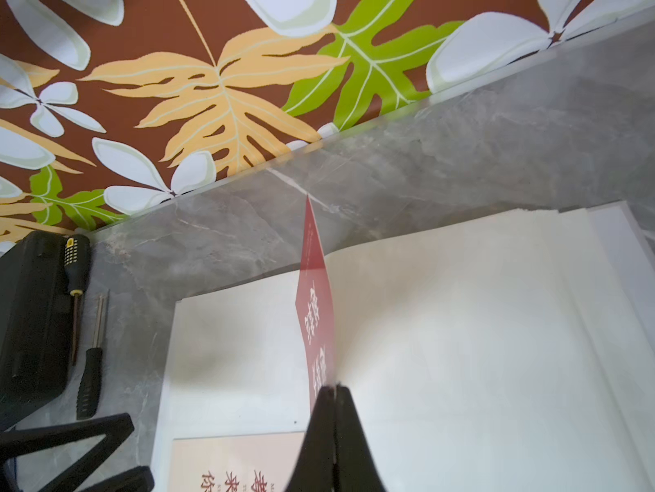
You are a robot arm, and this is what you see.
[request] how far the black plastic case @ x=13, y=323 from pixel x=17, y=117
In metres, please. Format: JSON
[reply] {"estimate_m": 0.231}
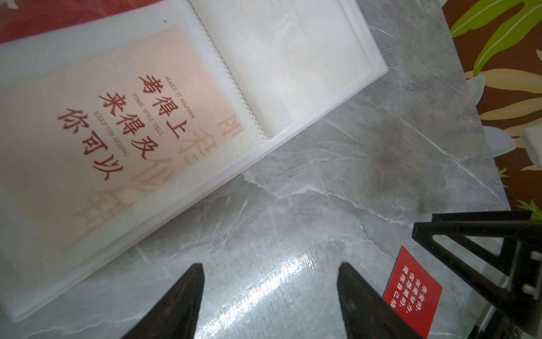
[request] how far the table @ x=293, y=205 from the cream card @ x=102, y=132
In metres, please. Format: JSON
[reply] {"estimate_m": 0.162}
